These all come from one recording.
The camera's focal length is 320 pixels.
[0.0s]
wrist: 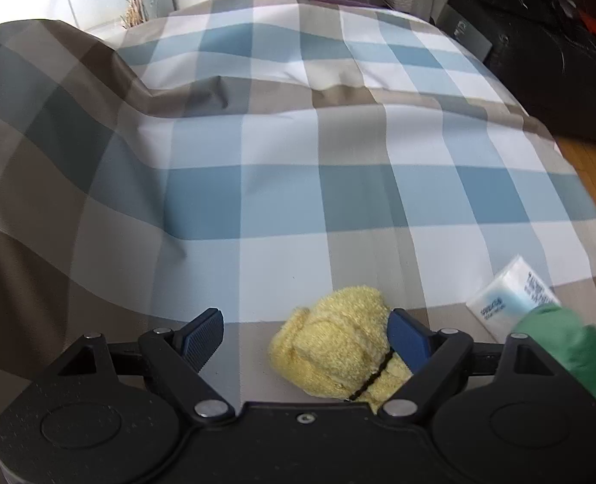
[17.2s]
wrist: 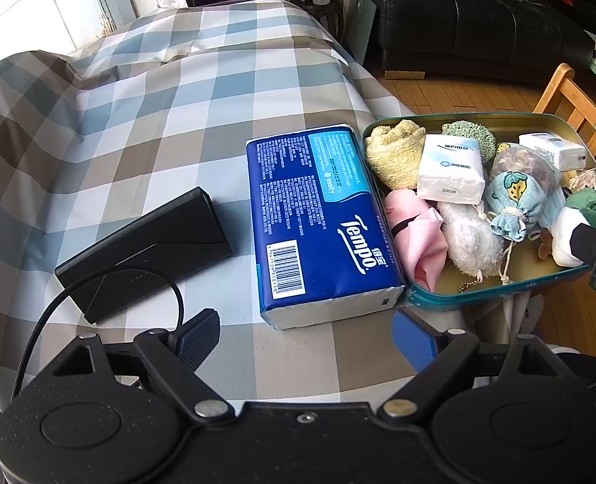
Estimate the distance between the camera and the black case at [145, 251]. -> About 9.6 inches.
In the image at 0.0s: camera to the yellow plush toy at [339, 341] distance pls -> 5.5 inches.
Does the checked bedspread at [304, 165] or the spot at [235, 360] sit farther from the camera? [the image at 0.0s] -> Probably the checked bedspread at [304, 165].
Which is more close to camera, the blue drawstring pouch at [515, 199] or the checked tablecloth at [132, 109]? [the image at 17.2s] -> Going with the blue drawstring pouch.
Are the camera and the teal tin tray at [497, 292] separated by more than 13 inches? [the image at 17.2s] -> nope
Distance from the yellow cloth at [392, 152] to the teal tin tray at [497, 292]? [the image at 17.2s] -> Roughly 5.5 inches.
